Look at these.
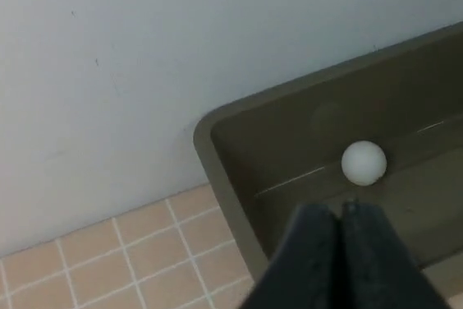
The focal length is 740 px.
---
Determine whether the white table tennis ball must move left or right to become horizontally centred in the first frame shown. left
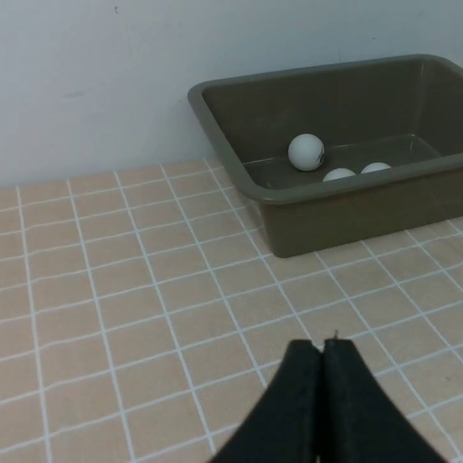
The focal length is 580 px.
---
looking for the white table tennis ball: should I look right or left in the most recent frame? right
